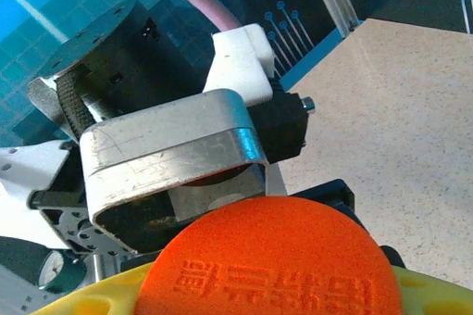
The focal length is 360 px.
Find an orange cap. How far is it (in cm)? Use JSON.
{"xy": [273, 281], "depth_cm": 6.8}
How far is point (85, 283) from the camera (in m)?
0.73
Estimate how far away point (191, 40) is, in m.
0.74
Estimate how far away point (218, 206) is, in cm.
9.2
